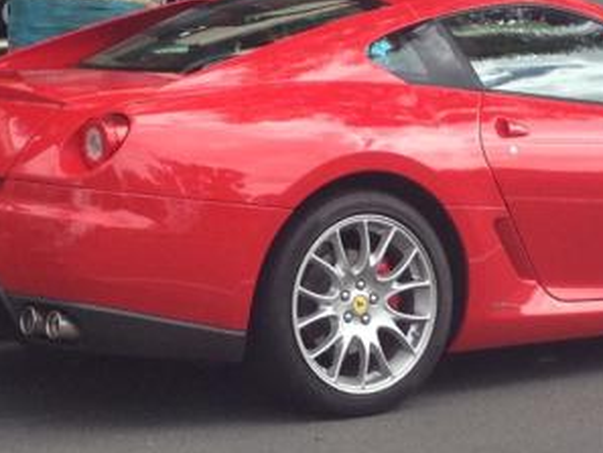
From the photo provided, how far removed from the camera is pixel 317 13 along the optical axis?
7.51 metres

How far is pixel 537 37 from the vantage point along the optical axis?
768cm

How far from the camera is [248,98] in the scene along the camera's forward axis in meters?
6.92

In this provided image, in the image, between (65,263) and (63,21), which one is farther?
(63,21)

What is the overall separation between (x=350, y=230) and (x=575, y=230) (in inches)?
36.1

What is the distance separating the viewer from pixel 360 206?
694 cm

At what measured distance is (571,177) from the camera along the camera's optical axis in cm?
742

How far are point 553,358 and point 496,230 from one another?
102cm

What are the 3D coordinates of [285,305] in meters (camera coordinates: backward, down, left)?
(-6.81, 0.25, 0.05)

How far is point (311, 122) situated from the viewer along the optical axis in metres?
6.92

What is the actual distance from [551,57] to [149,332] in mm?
1902

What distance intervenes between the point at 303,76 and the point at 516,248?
956 millimetres

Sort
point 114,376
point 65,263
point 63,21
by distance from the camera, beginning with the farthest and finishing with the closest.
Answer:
1. point 63,21
2. point 114,376
3. point 65,263

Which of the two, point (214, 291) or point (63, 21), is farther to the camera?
point (63, 21)

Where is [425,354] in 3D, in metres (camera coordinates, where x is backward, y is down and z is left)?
(-7.15, 0.42, -0.41)

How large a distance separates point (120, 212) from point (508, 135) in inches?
57.9

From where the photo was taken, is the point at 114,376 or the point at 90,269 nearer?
the point at 90,269

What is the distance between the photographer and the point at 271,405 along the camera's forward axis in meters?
7.27

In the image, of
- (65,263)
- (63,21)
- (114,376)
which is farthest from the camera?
(63,21)

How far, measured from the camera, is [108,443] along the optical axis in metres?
6.87

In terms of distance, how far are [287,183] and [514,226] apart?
942mm

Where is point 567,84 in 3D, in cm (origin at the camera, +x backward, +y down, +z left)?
(-763, -51, -95)

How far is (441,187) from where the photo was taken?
23.3ft
